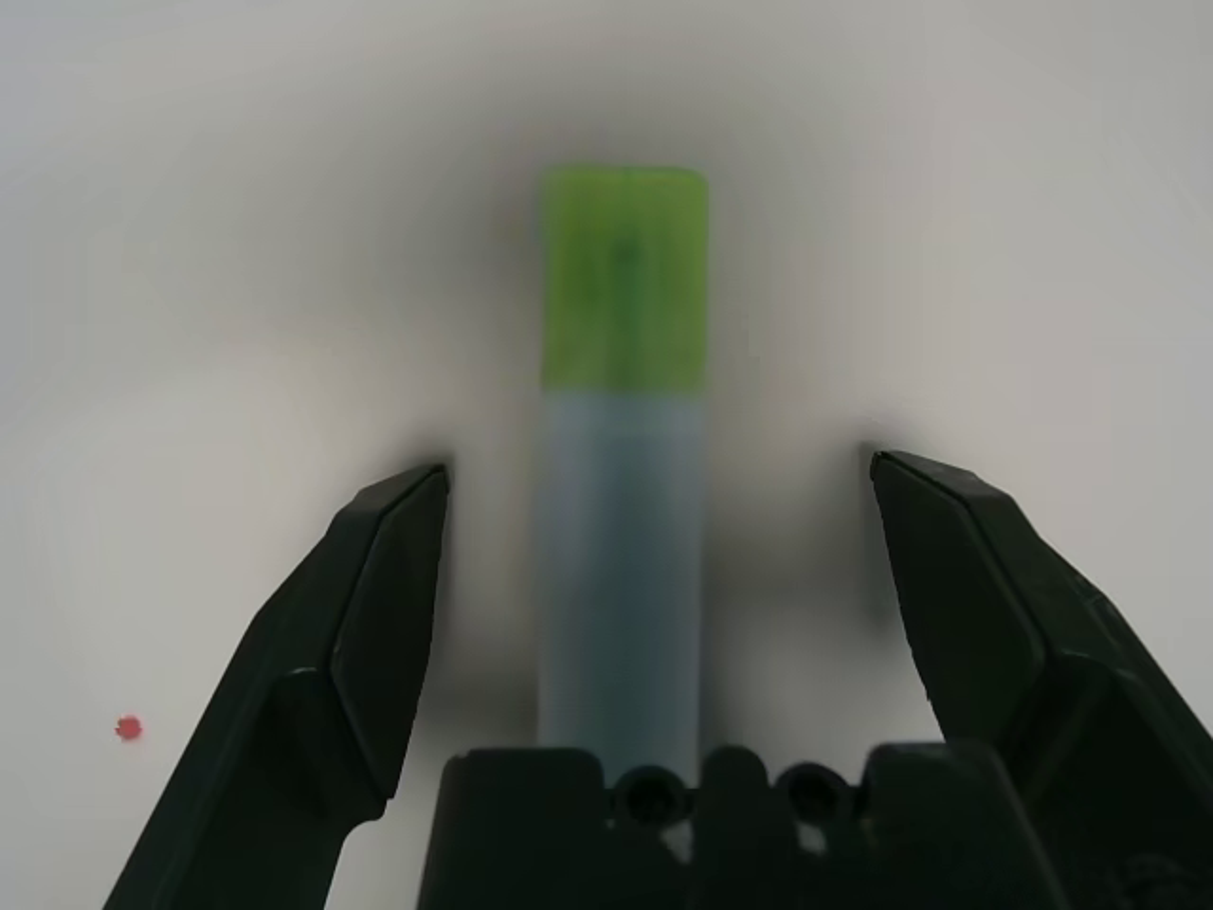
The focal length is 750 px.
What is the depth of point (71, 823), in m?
0.13
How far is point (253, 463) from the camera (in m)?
0.13
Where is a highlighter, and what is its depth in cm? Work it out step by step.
Location: (622, 476)
Opposite edges: (538, 472), (704, 476)
Size in the image = √((704 - 538)² + (476 - 472)²) = 166 px
Real size ≈ 2.8 cm
Distance = focal length · real size / size in the image = 750 · 2.8 / 166 = 12.7 cm
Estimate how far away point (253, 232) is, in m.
0.13
